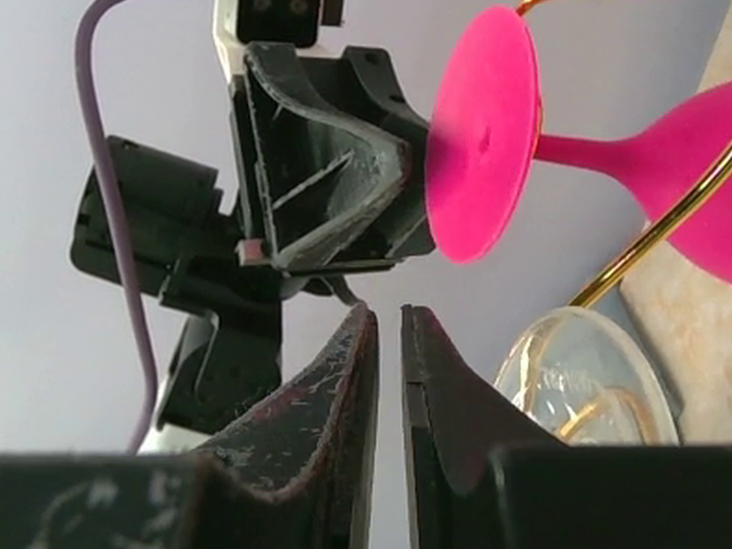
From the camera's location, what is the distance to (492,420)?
0.087 m

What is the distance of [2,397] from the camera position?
2.585 feet

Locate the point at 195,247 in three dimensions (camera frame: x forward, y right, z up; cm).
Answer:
(37.0, -8.5, 1.4)

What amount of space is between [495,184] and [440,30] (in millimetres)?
523

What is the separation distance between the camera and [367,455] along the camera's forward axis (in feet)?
0.373

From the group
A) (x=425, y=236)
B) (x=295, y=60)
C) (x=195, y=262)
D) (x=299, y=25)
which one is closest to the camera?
(x=425, y=236)

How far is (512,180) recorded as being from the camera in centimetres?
19.0

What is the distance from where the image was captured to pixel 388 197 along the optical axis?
0.768ft

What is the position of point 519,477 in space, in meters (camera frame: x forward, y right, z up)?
(0.039, 0.008, -0.011)

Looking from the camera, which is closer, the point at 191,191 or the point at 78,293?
the point at 191,191

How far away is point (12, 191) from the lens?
2.286ft

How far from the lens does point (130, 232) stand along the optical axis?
364mm

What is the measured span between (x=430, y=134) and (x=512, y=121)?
0.057 meters

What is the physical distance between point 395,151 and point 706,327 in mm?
476

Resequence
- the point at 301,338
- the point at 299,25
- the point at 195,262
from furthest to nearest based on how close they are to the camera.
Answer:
the point at 301,338 → the point at 195,262 → the point at 299,25

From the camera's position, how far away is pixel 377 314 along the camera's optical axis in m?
0.801

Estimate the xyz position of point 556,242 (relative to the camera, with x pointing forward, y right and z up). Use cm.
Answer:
(78.2, 20.9, 3.6)

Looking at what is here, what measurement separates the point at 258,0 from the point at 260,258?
0.422 ft

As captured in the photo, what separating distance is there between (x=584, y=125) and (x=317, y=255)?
540mm

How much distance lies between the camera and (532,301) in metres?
0.811

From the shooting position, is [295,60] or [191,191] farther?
[191,191]

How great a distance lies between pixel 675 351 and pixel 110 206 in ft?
1.646

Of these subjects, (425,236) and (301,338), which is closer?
(425,236)
